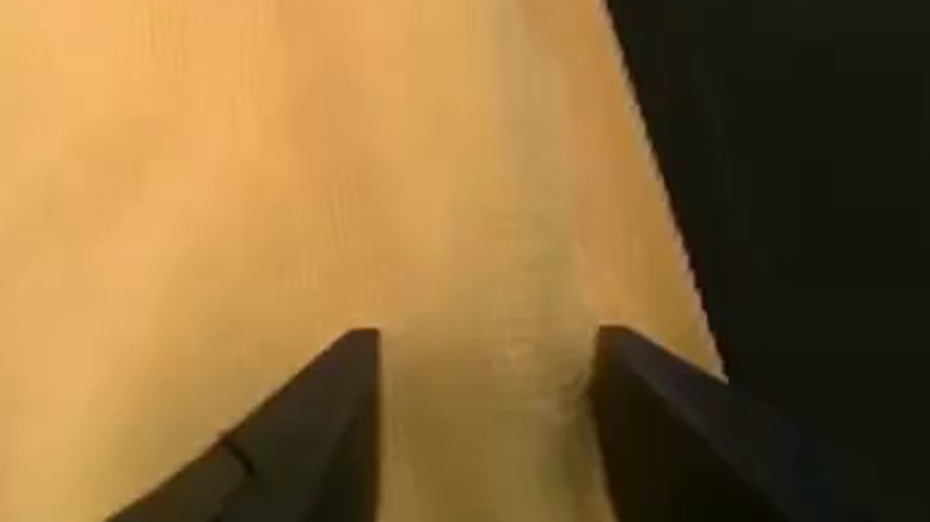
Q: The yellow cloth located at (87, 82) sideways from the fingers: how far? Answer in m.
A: Left by 0.064 m.
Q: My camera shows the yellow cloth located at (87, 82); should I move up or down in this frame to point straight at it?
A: Up.
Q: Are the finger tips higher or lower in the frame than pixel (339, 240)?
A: Lower.
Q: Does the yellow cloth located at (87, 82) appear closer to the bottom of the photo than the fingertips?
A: No.
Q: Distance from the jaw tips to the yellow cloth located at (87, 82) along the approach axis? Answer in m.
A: Around 0.046 m.
